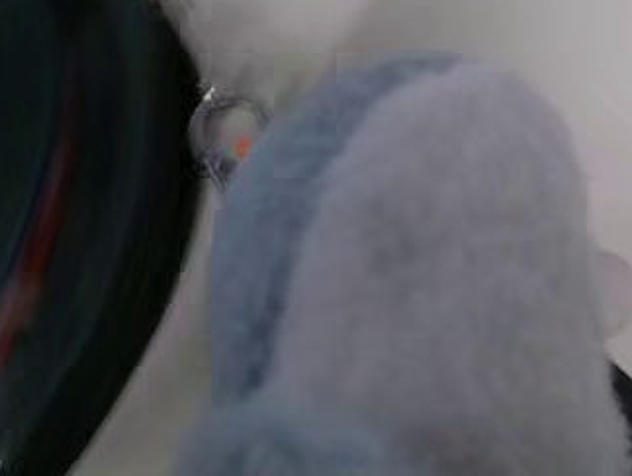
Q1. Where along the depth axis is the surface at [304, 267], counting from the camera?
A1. 6 cm.

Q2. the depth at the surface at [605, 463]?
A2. 6 cm.

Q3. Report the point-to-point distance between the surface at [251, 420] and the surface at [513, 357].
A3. 2 cm.

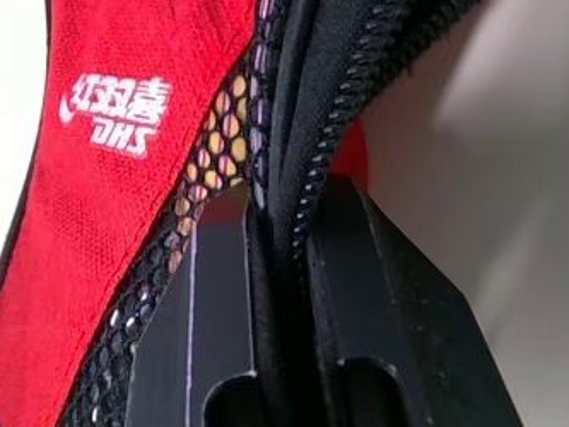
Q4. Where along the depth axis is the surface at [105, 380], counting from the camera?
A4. 12 cm.

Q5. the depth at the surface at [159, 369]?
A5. 6 cm.

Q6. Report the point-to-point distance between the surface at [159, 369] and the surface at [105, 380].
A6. 6 cm.

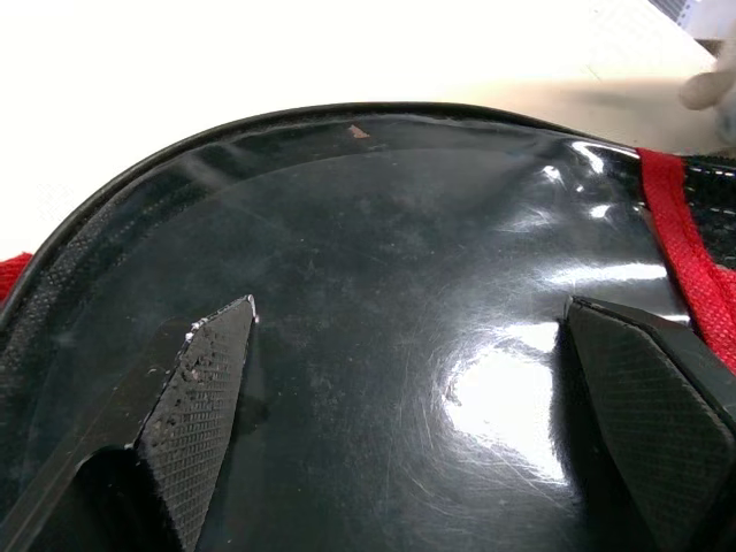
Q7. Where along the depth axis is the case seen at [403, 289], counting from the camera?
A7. 11 cm.

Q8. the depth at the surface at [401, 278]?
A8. 11 cm.

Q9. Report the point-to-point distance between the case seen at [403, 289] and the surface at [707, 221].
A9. 9 cm.

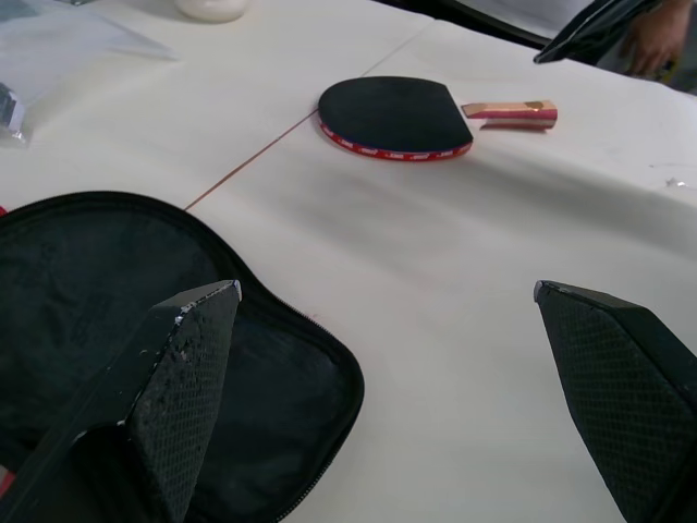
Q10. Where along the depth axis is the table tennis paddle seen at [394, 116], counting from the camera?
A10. 41 cm.

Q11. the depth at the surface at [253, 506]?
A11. 19 cm.

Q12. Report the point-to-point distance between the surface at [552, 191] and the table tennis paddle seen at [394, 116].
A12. 16 cm.

